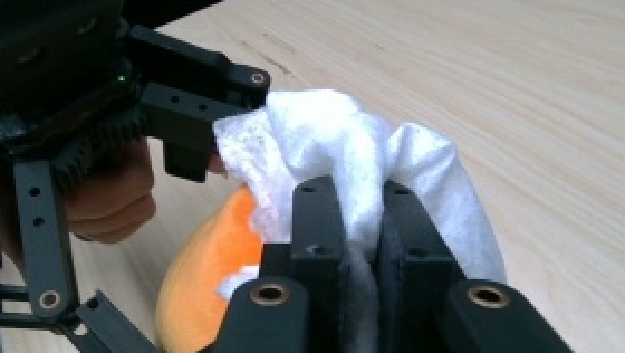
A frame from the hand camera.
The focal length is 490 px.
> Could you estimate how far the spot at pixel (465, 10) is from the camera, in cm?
45.7 centimeters.
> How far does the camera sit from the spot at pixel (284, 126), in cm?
11.9 centimeters.
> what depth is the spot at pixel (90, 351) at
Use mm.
127 millimeters.
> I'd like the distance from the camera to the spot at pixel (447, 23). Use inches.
17.4 inches.
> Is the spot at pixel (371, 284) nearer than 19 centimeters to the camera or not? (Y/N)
Y.
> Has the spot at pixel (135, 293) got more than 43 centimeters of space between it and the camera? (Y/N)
N.
